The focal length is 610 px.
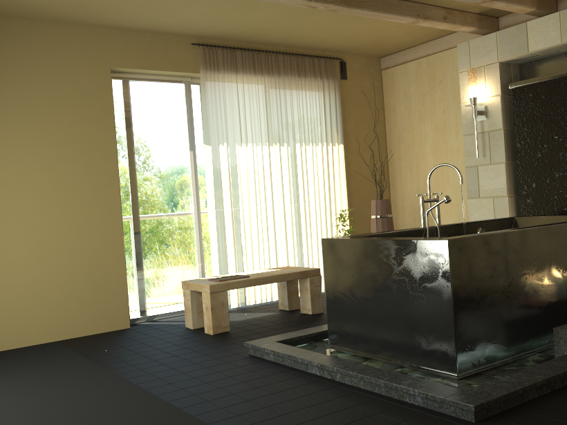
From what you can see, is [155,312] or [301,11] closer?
[301,11]

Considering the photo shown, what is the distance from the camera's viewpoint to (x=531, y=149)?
537 cm

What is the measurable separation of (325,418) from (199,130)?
3.91m

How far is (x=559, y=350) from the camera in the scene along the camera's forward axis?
10.9 ft

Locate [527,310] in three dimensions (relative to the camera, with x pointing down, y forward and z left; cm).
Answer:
(56, 350, -140)

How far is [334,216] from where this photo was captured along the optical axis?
677 centimetres

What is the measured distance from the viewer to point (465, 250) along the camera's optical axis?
10.5 feet

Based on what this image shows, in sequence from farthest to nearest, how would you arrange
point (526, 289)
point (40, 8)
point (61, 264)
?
point (61, 264) > point (40, 8) > point (526, 289)

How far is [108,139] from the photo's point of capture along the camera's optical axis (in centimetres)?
541

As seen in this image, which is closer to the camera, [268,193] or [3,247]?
[3,247]

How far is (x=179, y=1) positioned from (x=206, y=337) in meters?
2.66

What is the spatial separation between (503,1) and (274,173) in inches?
105

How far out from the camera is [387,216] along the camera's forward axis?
6.18 meters

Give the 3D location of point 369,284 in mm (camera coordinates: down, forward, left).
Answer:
(430, 3658, -515)

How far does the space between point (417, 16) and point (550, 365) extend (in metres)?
3.32

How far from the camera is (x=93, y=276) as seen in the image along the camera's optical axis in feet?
17.4

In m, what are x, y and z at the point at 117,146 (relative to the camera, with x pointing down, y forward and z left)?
(-0.61, 5.63, 1.52)

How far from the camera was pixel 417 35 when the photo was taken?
6395 mm

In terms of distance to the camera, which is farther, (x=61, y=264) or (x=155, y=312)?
(x=155, y=312)

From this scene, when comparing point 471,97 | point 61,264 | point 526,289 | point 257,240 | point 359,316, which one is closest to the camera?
point 526,289

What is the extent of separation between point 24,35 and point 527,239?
4.16 metres

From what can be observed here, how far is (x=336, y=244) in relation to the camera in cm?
389

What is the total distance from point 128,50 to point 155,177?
46.6 inches
